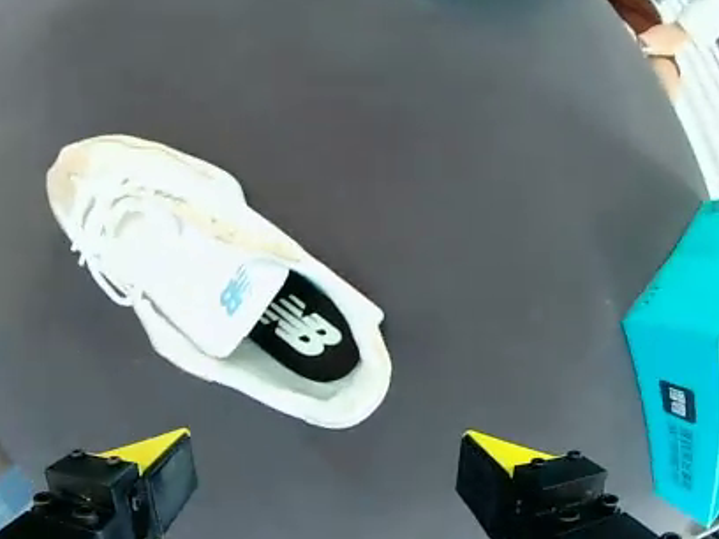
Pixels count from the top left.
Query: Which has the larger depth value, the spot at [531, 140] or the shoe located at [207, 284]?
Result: The spot at [531, 140].
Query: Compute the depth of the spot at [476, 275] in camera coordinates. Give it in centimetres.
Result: About 30.8 centimetres.
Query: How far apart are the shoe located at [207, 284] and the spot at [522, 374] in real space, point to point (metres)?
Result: About 0.287 metres.
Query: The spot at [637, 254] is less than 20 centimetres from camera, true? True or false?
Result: False.
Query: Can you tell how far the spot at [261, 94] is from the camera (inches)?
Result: About 10.9 inches.
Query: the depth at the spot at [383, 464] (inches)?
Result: About 11.7 inches.
